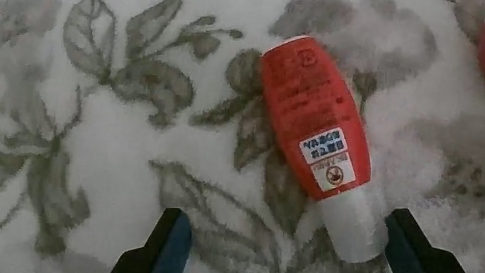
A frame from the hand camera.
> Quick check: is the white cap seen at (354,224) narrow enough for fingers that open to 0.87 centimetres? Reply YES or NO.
NO.
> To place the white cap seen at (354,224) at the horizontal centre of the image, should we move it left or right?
left
